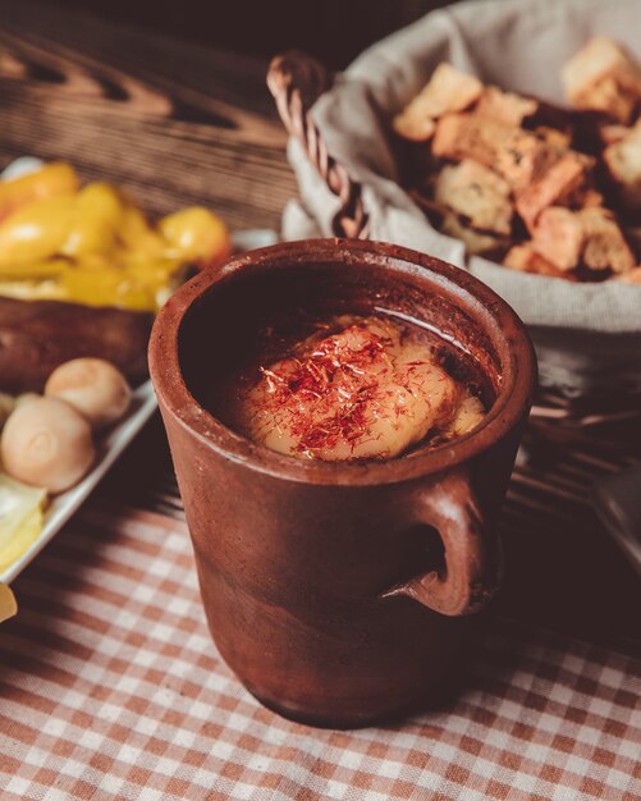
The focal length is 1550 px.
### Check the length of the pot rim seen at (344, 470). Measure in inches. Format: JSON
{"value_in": 4.0}

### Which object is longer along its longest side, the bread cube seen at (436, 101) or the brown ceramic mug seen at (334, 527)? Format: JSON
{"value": "brown ceramic mug"}

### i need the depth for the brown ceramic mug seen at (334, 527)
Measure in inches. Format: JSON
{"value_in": 15.8}

